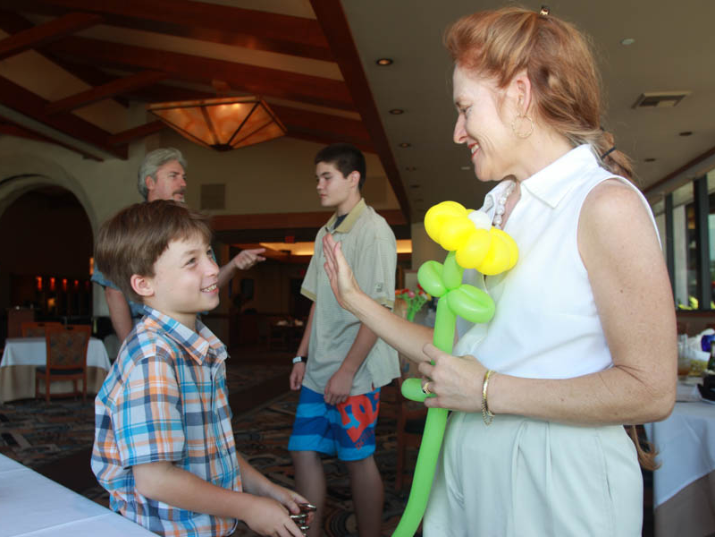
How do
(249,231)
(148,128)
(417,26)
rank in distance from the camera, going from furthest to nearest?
(249,231) → (148,128) → (417,26)

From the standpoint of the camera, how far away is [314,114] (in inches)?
382

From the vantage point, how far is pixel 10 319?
9.09 meters

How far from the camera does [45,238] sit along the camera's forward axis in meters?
16.0

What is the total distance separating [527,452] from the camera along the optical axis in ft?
2.93

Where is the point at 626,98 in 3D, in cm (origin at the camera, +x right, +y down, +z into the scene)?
(259, -164, 561)

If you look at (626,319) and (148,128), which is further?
(148,128)

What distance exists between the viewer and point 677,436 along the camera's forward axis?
1.97m

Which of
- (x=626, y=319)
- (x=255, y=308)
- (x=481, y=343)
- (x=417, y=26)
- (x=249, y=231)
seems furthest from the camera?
(x=255, y=308)

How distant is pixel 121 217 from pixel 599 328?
3.17ft

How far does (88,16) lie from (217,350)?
6.87m

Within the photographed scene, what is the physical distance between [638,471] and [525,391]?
0.21 metres

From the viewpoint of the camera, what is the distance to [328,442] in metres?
2.14

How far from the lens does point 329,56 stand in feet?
19.3

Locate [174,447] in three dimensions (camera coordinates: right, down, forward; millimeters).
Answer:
(-318, 312, 1010)

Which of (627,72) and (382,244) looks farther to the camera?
(627,72)

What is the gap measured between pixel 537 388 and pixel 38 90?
9669 millimetres

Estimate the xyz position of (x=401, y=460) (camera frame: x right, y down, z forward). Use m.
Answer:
(0.25, 1.10, 3.34)

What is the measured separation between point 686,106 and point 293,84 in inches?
183

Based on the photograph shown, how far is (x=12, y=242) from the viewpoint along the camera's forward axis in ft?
49.3

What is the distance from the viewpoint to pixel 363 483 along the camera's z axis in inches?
82.8

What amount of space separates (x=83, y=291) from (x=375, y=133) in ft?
46.2

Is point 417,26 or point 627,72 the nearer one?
point 417,26
